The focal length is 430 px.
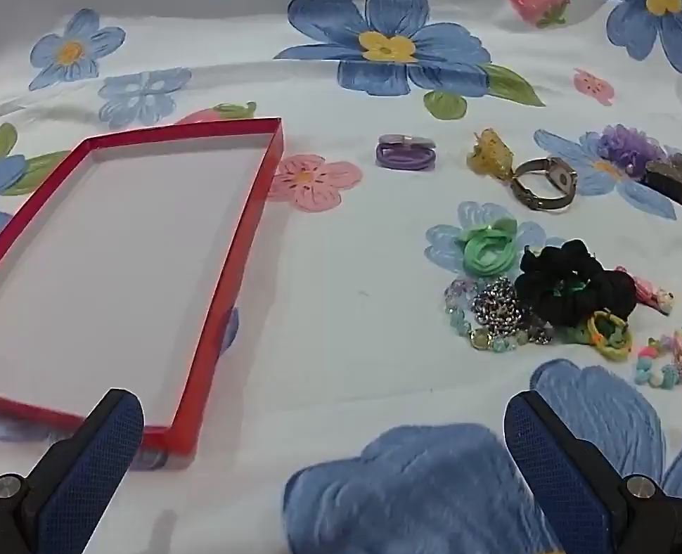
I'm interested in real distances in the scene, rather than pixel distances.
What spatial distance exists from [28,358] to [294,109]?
0.326m

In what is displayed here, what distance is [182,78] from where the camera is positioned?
1.424 ft

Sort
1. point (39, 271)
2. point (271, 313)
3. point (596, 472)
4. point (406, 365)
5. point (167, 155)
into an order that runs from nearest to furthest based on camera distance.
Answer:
point (596, 472) < point (406, 365) < point (271, 313) < point (39, 271) < point (167, 155)

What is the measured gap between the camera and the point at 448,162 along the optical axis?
353mm

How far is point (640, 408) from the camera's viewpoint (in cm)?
18.8

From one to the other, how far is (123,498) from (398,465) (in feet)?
0.361

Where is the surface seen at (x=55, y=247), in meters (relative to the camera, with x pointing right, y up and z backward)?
(-0.224, 0.022, -0.288)

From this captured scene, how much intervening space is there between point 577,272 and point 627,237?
106 millimetres

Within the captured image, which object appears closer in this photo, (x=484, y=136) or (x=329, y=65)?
(x=484, y=136)

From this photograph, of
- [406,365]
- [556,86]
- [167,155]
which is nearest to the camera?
[406,365]

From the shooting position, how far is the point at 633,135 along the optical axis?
1.236 ft

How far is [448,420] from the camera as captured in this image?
0.624ft

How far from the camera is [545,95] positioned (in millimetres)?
485

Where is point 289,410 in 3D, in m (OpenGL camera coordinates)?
(-0.024, -0.064, -0.199)

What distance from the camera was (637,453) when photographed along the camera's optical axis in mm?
168

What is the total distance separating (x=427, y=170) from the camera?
13.58 inches

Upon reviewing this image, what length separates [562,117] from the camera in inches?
17.74

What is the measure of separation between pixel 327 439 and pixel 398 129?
0.296 metres

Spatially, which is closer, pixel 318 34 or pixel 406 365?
pixel 406 365

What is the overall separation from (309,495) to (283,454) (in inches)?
1.53

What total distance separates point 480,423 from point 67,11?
66.1 cm

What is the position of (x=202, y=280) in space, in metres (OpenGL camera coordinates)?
(-0.087, -0.003, -0.262)

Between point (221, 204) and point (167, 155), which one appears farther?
point (167, 155)
